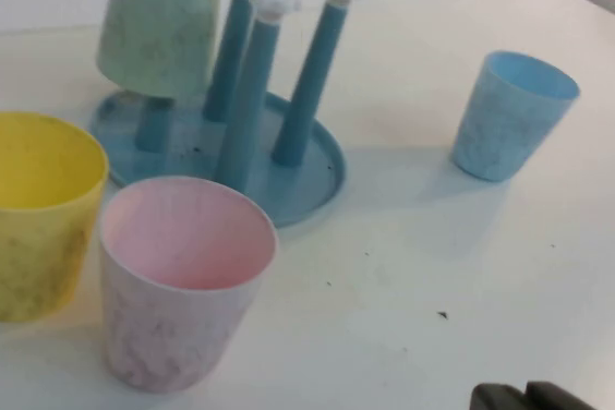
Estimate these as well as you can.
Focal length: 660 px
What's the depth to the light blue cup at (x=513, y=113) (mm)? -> Approx. 515 millimetres.
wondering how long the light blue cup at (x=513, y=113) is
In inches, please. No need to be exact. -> Approx. 4 inches.
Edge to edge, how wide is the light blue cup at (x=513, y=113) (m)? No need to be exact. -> Approx. 0.07 metres.
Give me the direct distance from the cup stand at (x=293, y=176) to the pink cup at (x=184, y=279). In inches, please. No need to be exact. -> Approx. 7 inches.
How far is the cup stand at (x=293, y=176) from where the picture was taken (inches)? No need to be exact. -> Approx. 19 inches.
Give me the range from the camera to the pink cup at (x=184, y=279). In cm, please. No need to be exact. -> Approx. 34 centimetres.
